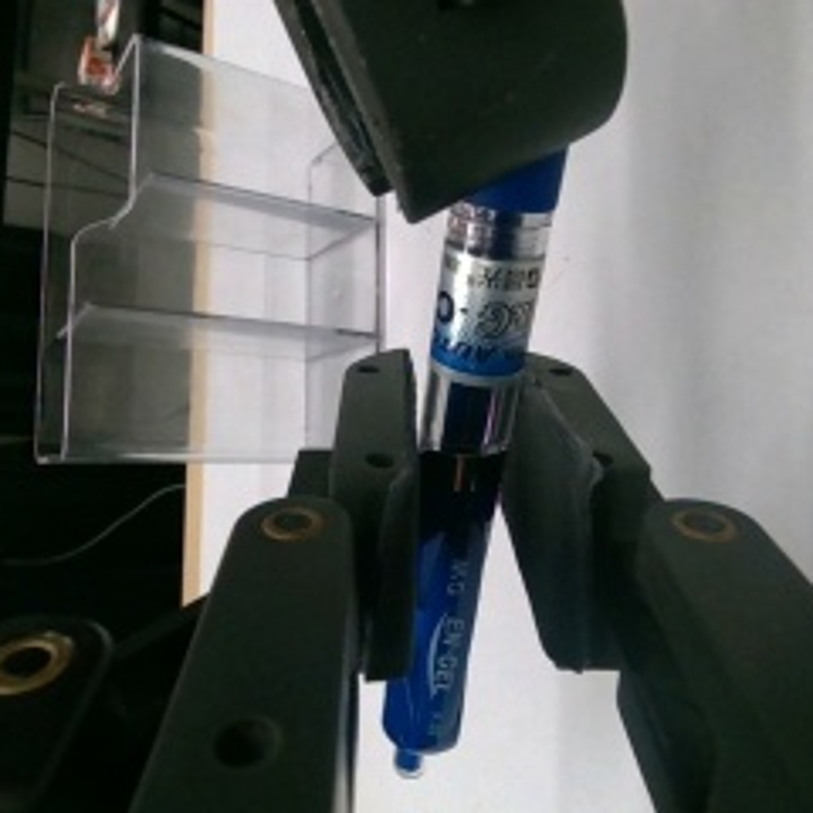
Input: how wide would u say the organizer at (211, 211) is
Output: Probably around 0.115 meters.
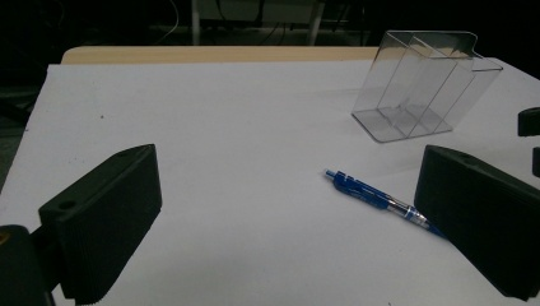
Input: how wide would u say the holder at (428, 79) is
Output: Probably around 0.152 meters.
